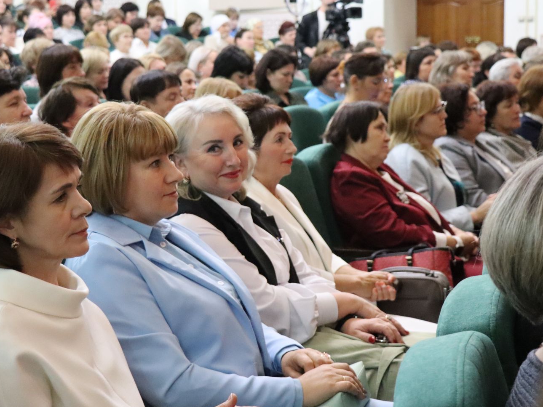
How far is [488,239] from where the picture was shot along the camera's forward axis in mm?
1382

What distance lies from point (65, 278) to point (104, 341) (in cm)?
15

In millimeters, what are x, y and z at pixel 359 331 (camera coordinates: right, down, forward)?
(271, 395, 2594)

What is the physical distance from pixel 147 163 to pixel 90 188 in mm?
147

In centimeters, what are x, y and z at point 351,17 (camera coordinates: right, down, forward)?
(93, -217, 990)

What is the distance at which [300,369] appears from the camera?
6.86 feet

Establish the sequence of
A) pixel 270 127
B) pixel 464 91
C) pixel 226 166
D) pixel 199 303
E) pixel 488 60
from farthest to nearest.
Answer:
pixel 488 60 > pixel 464 91 > pixel 270 127 > pixel 226 166 > pixel 199 303

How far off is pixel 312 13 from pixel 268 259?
8.23m

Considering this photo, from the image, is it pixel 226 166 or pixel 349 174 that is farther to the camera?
pixel 349 174

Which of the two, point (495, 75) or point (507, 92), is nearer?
point (507, 92)

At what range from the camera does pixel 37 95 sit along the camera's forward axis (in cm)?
588

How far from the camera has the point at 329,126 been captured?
12.0ft

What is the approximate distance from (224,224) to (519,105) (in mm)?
3278

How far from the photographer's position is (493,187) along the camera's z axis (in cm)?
443

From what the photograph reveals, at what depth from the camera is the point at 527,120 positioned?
5.16 metres

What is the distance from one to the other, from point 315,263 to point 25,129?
1572 mm

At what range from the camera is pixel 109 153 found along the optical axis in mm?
1944

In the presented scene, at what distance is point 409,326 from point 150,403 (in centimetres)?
121

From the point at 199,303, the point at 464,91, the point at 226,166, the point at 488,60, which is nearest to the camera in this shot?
the point at 199,303

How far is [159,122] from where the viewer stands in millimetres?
2015

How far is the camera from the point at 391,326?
262cm

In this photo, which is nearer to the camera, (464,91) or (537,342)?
(537,342)

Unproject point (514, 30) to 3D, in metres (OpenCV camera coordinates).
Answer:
(3.69, -2.63, 12.96)
